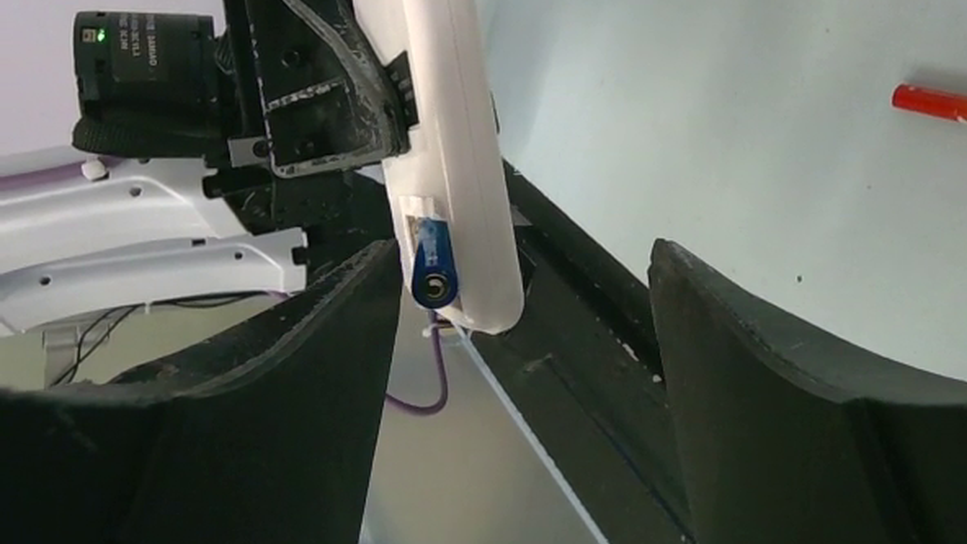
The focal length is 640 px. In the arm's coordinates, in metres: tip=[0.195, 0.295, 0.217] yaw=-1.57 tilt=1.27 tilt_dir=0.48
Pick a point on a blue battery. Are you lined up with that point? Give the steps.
Blue battery: pixel (432, 273)
Spot straight below the gripper: (524, 251)
Error right in the picture ≈ -0.006 m
Error up in the picture ≈ -0.005 m
Picture right, in the arm's axes = (cos(yaw), sin(yaw)) = (cos(-1.57), sin(-1.57)) = (0.001, -1.000)
Picture up, in the arm's axes = (-sin(yaw), cos(yaw)) = (1.000, 0.001)
Move = error right · picture right + error up · picture up = -0.006 · (0.001, -1.000) + (-0.005) · (1.000, 0.001) = (-0.005, 0.006) m
Goal = tip + move = (0.195, 0.295) + (-0.005, 0.006) = (0.190, 0.301) m
Distance to move = √((-0.005)² + 0.006²) = 0.008 m
Lined up (within 0.02 m)? 0.008 < 0.02, so yes
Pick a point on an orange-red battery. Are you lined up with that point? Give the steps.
Orange-red battery: pixel (956, 107)
Spot straight below the gripper: (524, 251)
Error right in the picture ≈ 0.019 m
Error up in the picture ≈ 0.055 m
Picture right, in the arm's axes = (cos(yaw), sin(yaw)) = (cos(-1.57), sin(-1.57)) = (0.001, -1.000)
Picture up, in the arm's axes = (-sin(yaw), cos(yaw)) = (1.000, 0.001)
Move = error right · picture right + error up · picture up = 0.019 · (0.001, -1.000) + 0.055 · (1.000, 0.001) = (0.055, -0.019) m
Goal = tip + move = (0.195, 0.295) + (0.055, -0.019) = (0.250, 0.276) m
Distance to move = √(0.055² + (-0.019)²) = 0.058 m
Lined up (within 0.02 m)? 0.058 ≥ 0.02, so no
